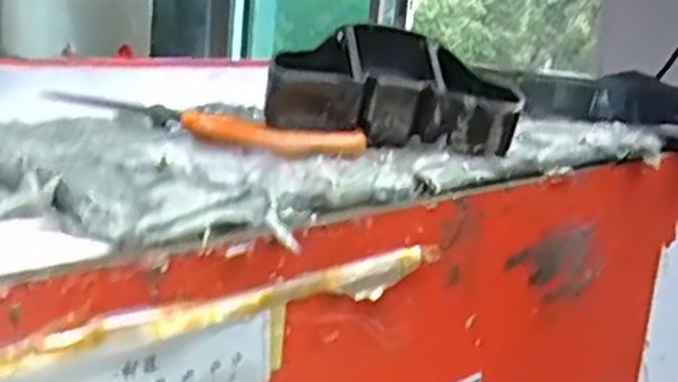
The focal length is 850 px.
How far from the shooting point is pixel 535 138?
1.636ft

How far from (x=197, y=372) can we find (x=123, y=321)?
4.4cm

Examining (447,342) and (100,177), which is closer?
(100,177)

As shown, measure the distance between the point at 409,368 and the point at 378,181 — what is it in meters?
0.10

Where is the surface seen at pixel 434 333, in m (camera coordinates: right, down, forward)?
(0.049, 0.073, 0.433)

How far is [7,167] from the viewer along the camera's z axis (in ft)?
1.17

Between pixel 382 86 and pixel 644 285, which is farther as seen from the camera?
pixel 644 285

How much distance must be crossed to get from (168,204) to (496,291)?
0.22 meters

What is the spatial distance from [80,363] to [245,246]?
7.4 cm

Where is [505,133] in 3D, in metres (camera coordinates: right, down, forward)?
(0.086, -0.029, 0.438)

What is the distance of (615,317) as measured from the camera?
70.0 centimetres

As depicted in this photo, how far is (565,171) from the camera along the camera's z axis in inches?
19.02

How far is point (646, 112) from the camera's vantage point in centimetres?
63.4

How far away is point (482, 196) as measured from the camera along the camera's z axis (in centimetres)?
42.5

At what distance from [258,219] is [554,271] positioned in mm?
247

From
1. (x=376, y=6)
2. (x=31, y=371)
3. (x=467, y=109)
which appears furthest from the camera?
(x=376, y=6)

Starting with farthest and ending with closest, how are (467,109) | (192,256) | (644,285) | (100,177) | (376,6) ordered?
(376,6) > (644,285) > (467,109) > (100,177) > (192,256)

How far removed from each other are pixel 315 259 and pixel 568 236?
21.3 centimetres

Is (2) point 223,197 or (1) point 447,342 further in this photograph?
(1) point 447,342

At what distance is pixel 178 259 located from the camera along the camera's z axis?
0.29m

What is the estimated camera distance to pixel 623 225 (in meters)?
0.61

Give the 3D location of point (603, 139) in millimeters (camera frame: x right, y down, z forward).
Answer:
(163, -32, 522)

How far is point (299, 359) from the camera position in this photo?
35.5 centimetres
